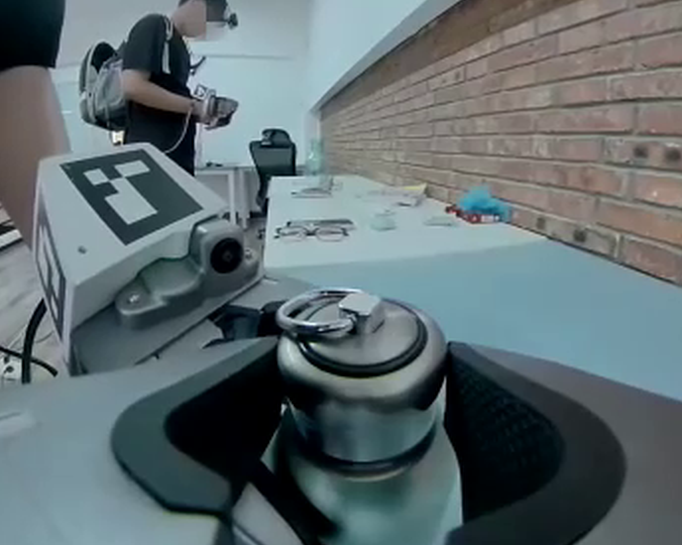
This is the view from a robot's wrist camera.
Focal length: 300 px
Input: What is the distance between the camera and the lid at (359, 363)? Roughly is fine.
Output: 8 cm
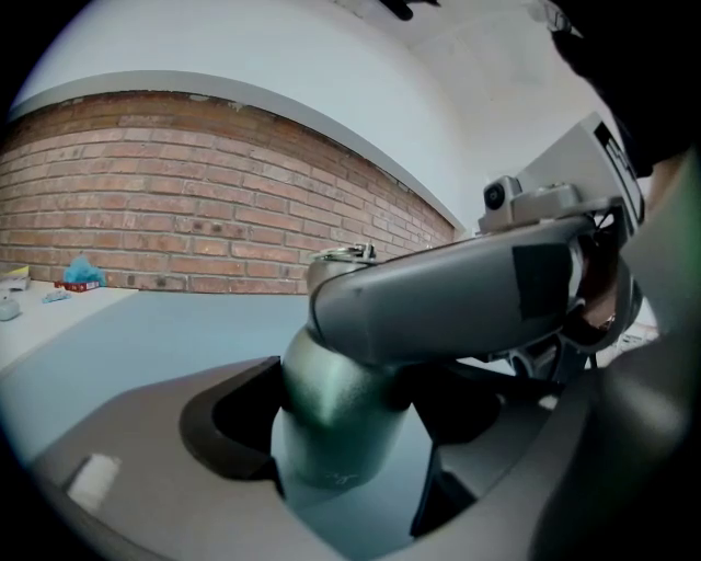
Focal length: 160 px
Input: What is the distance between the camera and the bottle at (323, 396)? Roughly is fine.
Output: 8 cm
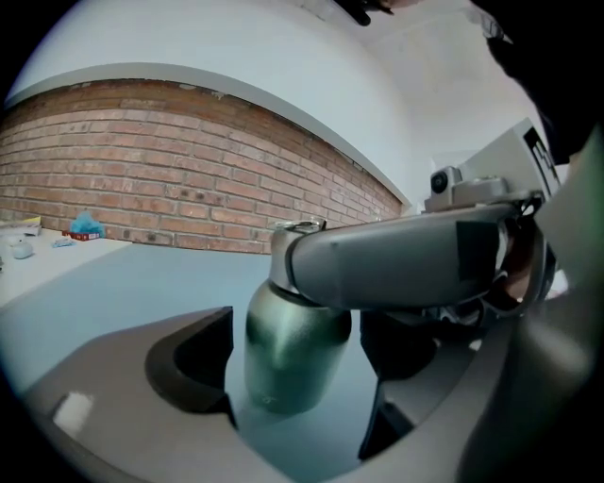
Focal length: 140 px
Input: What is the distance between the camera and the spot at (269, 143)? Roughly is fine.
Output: 57 cm
